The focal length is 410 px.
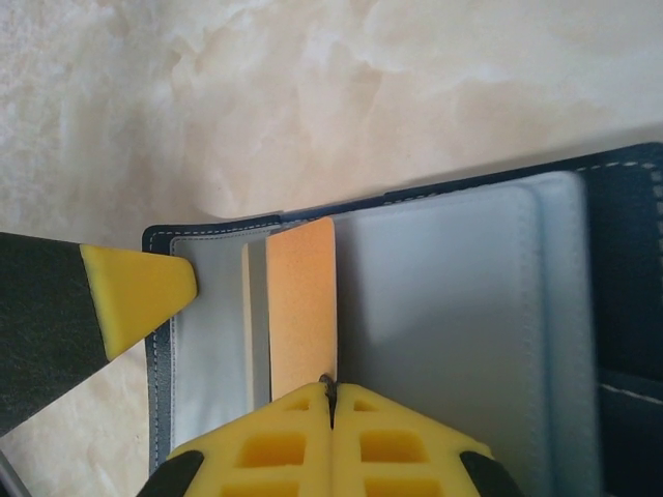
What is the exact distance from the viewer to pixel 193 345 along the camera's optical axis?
0.521ft

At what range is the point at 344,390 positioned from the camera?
0.280 feet

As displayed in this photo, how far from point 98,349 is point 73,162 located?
0.569 feet

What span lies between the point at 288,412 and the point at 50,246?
0.09 metres

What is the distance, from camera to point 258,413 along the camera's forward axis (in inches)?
2.99

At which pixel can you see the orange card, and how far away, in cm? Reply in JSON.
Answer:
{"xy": [301, 300], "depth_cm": 10.9}

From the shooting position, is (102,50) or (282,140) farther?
(102,50)

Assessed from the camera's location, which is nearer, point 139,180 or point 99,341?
point 99,341

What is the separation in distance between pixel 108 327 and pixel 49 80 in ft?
0.80

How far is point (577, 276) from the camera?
0.251 ft

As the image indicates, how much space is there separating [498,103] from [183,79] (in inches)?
5.35

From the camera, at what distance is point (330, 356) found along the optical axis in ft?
0.33

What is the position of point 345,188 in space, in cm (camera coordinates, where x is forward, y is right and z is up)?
(12.0, 0.4, 1.9)

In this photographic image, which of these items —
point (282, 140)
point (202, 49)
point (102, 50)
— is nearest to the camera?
point (282, 140)

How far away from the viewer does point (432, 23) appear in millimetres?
105

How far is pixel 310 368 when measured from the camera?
10.6 centimetres

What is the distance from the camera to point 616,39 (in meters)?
0.08

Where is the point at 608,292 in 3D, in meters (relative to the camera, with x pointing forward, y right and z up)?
(0.075, 0.052, -0.007)
